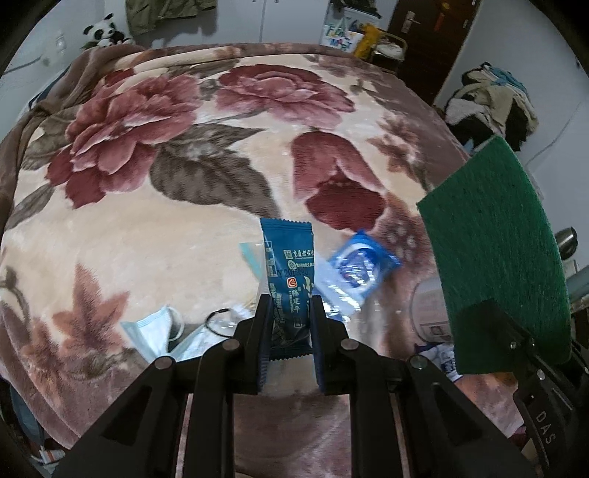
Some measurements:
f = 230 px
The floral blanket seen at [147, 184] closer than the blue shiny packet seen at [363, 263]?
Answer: no
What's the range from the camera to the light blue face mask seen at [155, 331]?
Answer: 22.7 cm
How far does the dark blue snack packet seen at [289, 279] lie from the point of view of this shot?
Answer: 11.7 cm
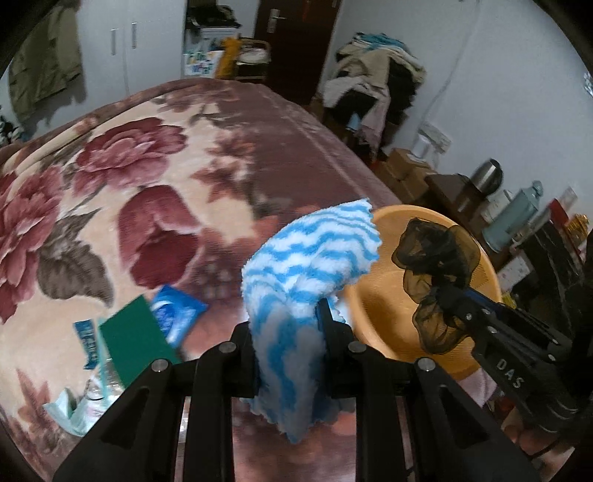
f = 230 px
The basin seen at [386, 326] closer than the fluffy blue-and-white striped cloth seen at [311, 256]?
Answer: no
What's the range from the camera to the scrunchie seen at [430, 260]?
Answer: 15.1 cm
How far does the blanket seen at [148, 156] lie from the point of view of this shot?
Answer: 48.9 cm
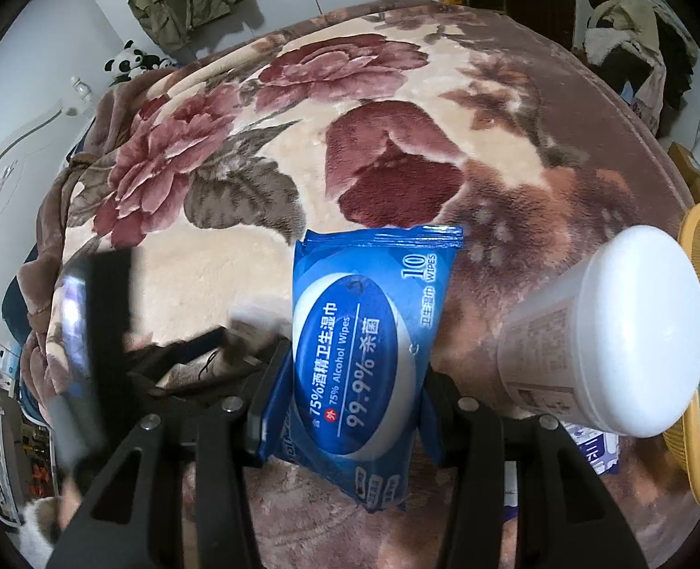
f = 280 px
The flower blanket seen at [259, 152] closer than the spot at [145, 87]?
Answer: yes
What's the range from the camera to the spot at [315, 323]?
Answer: 10.5 cm
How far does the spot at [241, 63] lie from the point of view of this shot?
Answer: 61.7 cm
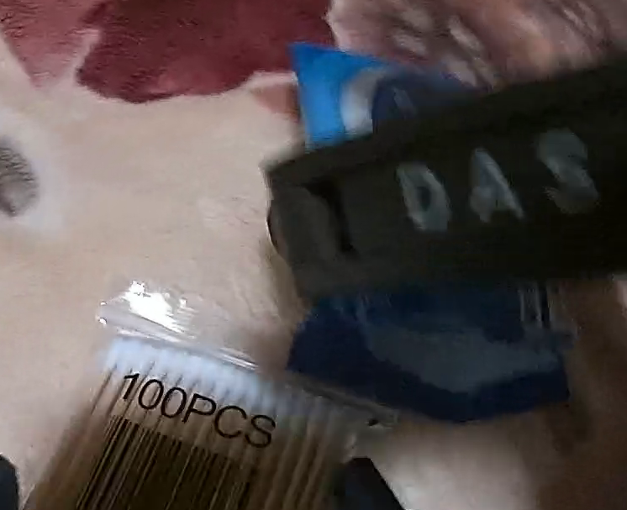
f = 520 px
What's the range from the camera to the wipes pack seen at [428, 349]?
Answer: 11.5 cm
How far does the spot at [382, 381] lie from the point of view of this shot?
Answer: 12.1 cm
